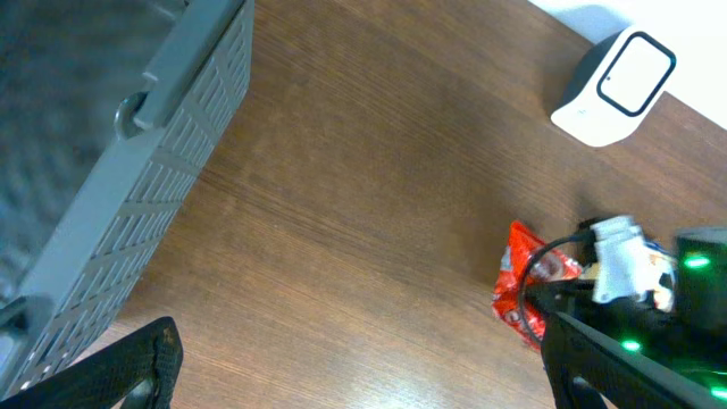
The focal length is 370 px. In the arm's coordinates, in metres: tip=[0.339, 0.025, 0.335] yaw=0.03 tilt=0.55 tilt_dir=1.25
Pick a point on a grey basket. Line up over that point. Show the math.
Grey basket: at (69, 291)
Spot straight below the gripper: (303, 250)
Offset right in the picture ≈ -0.107 m
Offset up in the picture ≈ 0.000 m
Picture right, in the arm's axes = (cos(yaw), sin(yaw)) = (cos(0.03), sin(0.03)) = (1.000, 0.030)
Picture up, in the arm's axes = (-sin(yaw), cos(yaw)) = (-0.030, 1.000)
Move = offset right × picture right + offset up × picture up = -0.107 × (1.000, 0.030) + 0.000 × (-0.030, 1.000) = (-0.107, -0.003) m
Goal = tip + move = (0.339, 0.025) + (-0.107, -0.003) = (0.232, 0.022) m
Length of the move = √((-0.107)² + (-0.003)²) = 0.107 m
Lined up before the move (within 0.02 m)? 0.107 ≥ 0.02, so no
